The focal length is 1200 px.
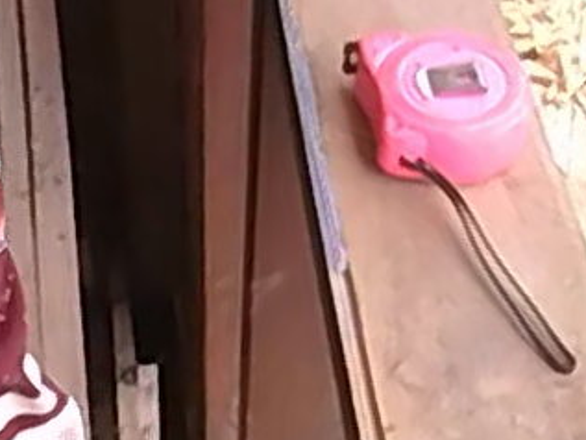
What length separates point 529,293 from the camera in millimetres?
577

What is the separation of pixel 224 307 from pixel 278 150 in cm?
112.4

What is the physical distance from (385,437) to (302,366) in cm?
77.4

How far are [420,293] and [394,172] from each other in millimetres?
72

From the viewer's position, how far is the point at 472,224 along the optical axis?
604mm

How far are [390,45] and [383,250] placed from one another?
118mm

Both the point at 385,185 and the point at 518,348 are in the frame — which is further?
the point at 385,185

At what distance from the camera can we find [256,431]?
1.335 m

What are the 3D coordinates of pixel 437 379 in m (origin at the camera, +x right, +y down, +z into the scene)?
(0.066, 0.074, 0.552)

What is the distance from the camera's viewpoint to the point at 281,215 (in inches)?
40.14

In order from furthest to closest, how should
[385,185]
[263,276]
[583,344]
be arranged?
1. [263,276]
2. [385,185]
3. [583,344]

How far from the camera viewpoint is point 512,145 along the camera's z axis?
60.3 centimetres

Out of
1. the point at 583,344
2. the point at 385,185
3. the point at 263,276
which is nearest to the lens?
the point at 583,344

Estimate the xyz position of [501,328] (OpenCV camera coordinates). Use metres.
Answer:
(0.099, 0.052, 0.572)

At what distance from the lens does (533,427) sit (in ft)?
1.749

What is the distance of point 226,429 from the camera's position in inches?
99.46

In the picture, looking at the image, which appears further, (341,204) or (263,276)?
(263,276)

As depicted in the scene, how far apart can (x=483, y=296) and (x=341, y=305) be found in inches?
2.72

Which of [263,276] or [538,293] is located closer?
[538,293]

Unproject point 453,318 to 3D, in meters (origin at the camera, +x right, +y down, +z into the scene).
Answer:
(0.077, 0.048, 0.577)

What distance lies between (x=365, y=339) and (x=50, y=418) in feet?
0.559

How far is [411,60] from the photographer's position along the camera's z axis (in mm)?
645

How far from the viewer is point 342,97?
684 mm
